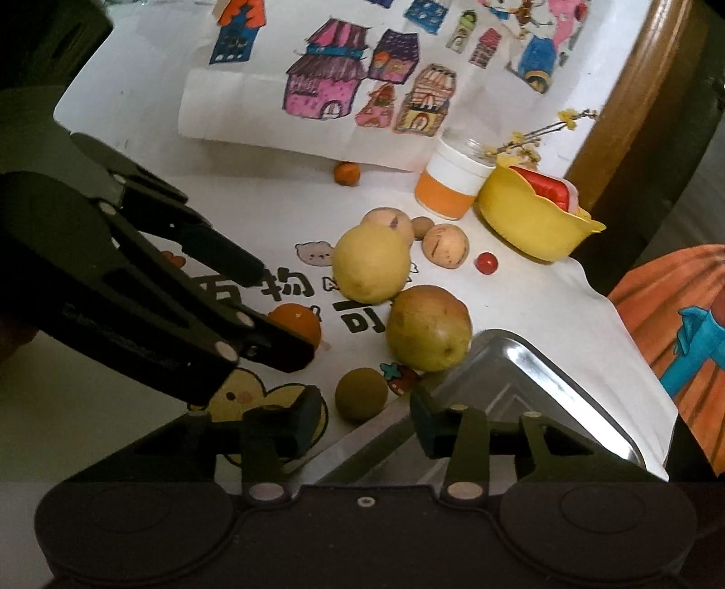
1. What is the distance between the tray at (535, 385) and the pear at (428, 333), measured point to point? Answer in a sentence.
The tray at (535, 385) and the pear at (428, 333) sit about 129mm from each other.
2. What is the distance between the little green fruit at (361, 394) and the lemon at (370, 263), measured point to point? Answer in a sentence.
The little green fruit at (361, 394) and the lemon at (370, 263) sit about 87mm from each other.
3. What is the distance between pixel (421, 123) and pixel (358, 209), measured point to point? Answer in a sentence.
Pixel (421, 123) and pixel (358, 209) sit about 145mm from each other.
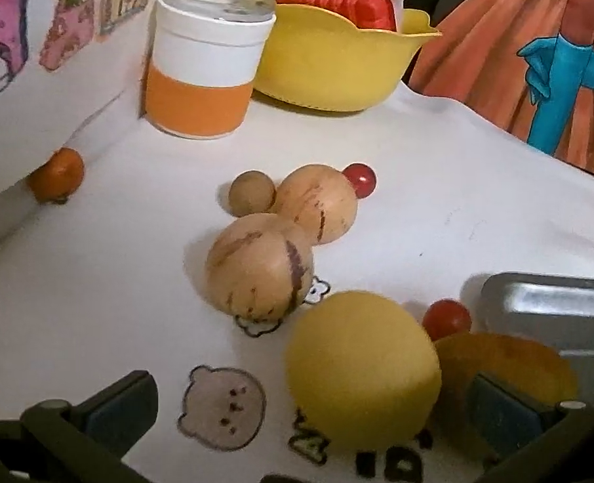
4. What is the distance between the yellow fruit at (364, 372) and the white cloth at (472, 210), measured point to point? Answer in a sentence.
The yellow fruit at (364, 372) and the white cloth at (472, 210) sit about 244mm from each other.
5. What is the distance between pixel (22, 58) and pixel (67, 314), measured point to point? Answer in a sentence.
Pixel (22, 58) and pixel (67, 314) sit about 111mm from each other.
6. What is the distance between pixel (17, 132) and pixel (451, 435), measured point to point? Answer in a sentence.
Pixel (17, 132) and pixel (451, 435) sit about 226mm from each other.
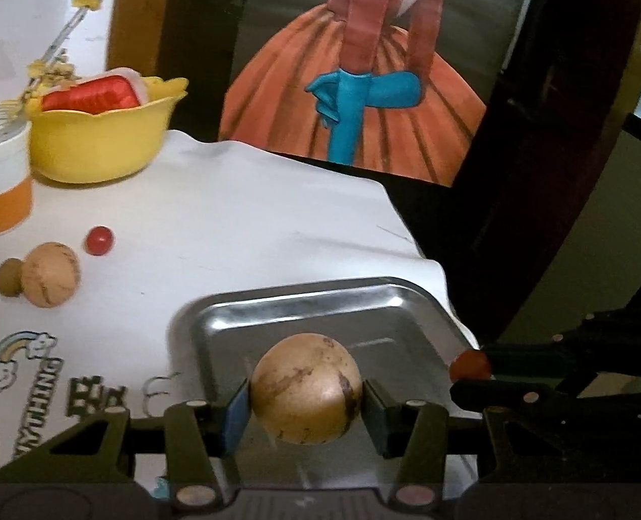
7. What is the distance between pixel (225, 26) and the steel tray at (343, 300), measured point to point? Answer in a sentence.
Pixel (225, 26) and the steel tray at (343, 300) sit about 606mm from each other.
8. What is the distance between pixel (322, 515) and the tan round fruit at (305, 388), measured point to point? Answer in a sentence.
Pixel (322, 515) and the tan round fruit at (305, 388) sit about 83mm from each other.
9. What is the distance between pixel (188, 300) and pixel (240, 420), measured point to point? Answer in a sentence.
Pixel (188, 300) and pixel (240, 420) sit about 154mm from each other.
